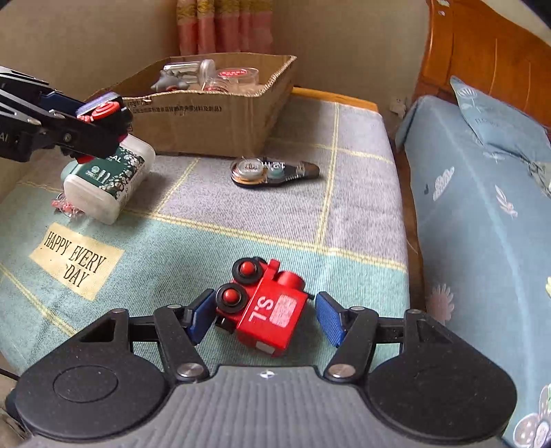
Next: the surface at (298, 348) or the surface at (156, 214), which is closer to the camera?
the surface at (298, 348)
Determine whether the surface at (274, 149) or the surface at (299, 262) is closer to the camera.
the surface at (299, 262)
Which of these is closer to the viewer: the surface at (370, 332) or the surface at (377, 90)?
the surface at (370, 332)
Tell me the distance from the viewpoint to the surface at (102, 146). Measure in cm.
12.5 cm
